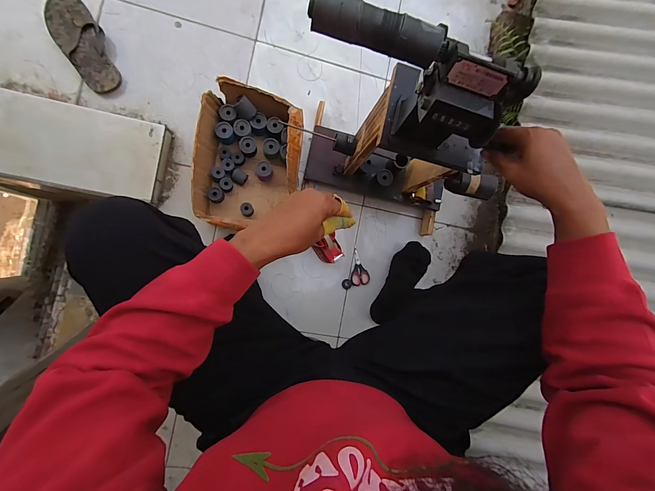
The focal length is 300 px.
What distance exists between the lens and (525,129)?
1.349 ft

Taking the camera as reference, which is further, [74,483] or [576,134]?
[576,134]

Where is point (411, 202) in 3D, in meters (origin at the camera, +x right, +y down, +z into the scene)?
(0.241, -0.124, 0.853)

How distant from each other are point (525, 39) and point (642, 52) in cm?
28.4

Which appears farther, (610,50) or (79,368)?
(610,50)

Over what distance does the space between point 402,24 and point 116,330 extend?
457 millimetres

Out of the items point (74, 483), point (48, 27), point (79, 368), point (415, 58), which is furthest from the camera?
point (48, 27)

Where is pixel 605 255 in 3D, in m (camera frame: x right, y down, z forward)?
(0.332, 0.013, 0.356)

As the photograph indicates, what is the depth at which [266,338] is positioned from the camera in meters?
0.502

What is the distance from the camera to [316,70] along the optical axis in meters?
0.891

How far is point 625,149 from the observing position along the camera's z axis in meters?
0.838

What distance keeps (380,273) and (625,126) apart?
768mm

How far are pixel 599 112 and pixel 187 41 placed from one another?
113.8cm

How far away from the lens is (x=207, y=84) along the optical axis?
830 millimetres

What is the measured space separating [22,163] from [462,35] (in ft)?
4.314

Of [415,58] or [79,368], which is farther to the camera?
[415,58]

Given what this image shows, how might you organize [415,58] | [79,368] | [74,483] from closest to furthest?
[74,483] < [79,368] < [415,58]

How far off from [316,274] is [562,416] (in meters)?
0.630

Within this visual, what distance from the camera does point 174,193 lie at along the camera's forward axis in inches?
32.27

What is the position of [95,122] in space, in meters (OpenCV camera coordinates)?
(-0.566, -0.299, 0.724)

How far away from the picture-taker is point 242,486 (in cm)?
24.2

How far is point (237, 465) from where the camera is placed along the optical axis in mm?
259

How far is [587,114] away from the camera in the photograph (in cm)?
80.2
